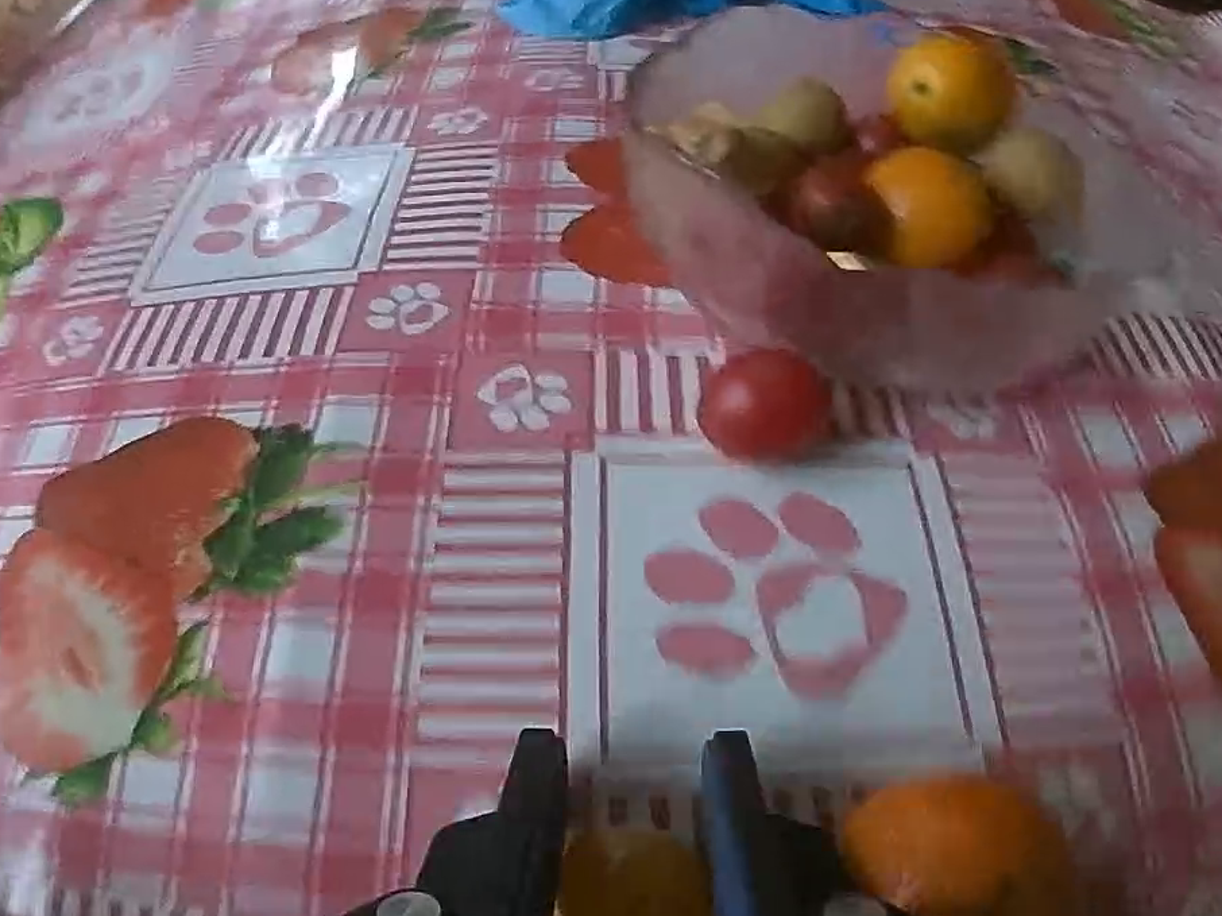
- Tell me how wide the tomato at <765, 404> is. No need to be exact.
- 1 inch
